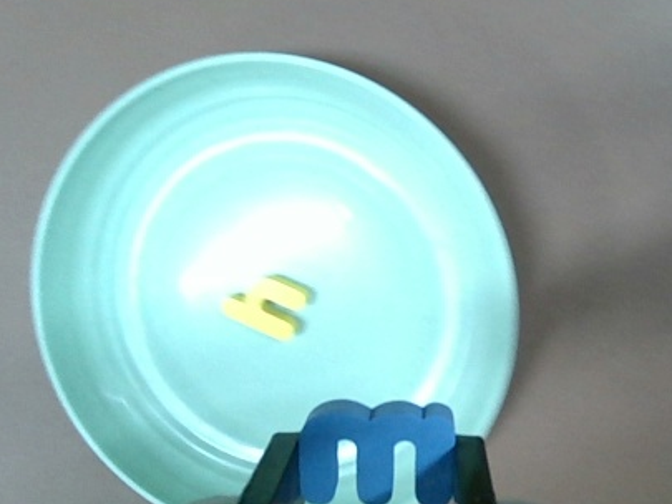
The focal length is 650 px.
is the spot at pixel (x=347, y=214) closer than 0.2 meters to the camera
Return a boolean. false
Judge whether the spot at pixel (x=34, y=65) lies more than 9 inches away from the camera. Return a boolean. true
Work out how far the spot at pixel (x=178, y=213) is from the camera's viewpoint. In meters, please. About 0.285 meters from the camera.
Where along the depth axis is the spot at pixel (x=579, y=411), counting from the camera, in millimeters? It's about 260 millimeters away.
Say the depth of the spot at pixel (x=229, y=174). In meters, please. Estimated at 0.277 meters.
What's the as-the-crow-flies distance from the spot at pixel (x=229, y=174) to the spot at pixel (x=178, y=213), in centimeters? About 2.9 centimeters apart.
